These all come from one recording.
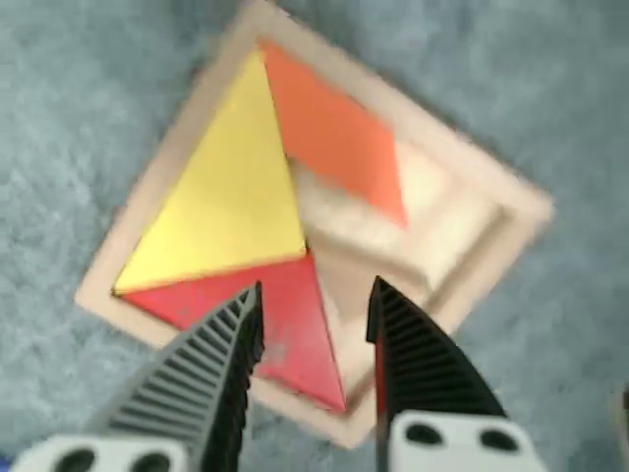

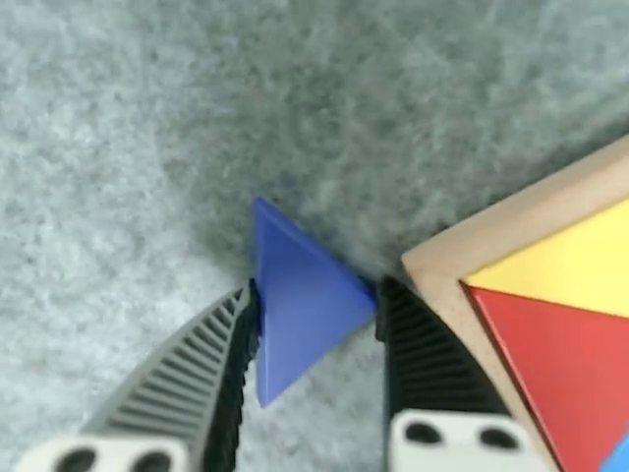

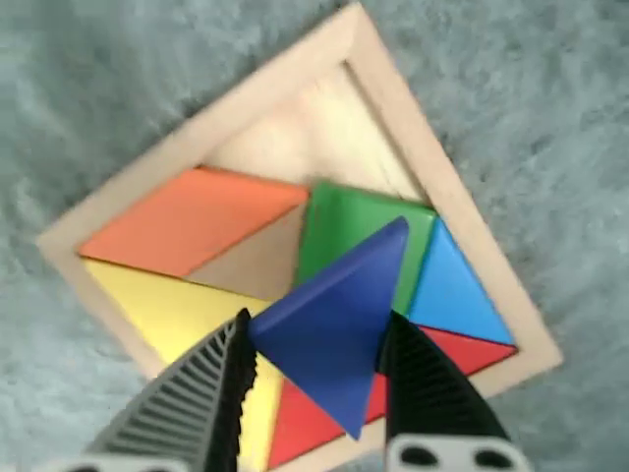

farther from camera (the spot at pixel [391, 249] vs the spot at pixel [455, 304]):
the spot at pixel [455, 304]
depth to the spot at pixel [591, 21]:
112 millimeters
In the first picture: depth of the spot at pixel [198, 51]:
129 millimeters
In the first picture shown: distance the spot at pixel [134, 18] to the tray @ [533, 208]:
132 millimeters
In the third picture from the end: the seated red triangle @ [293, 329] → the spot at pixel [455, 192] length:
70 millimeters
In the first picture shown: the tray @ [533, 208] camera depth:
144 millimeters
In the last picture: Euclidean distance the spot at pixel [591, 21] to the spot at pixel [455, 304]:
87 millimeters
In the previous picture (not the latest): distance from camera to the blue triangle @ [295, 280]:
122 millimeters
